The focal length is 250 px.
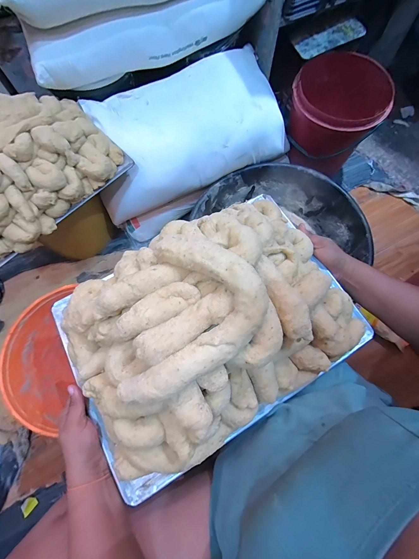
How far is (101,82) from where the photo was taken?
738mm

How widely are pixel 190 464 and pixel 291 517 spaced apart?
0.505ft

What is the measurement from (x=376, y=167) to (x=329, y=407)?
1.062 m

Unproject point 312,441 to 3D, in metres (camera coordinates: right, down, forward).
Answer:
(0.126, 0.199, 0.309)

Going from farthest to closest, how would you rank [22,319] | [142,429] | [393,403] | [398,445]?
[22,319]
[393,403]
[142,429]
[398,445]

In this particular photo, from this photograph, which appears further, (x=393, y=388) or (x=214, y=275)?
(x=393, y=388)

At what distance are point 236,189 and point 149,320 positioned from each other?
2.394 ft

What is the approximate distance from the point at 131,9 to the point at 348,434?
3.198 feet

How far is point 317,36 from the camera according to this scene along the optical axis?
35.80 inches

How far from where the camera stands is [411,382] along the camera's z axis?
31.29 inches

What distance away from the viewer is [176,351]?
28.1 cm

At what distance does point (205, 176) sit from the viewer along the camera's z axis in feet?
2.607

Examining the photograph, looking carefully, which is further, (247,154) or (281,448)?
(247,154)

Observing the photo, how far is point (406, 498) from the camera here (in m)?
0.191

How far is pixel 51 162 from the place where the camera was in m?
0.583

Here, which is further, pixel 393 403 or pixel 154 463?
pixel 393 403

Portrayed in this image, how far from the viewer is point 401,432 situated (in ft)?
0.765

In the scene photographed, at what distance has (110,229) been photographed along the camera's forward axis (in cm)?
92.4

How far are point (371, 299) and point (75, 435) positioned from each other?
1.633ft

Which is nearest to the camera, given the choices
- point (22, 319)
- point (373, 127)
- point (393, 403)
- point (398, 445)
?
point (398, 445)

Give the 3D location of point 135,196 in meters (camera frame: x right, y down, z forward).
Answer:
(-0.225, -0.253, 0.766)

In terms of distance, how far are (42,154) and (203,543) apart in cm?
79.3

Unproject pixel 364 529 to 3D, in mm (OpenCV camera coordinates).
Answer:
(117, 188, 189)
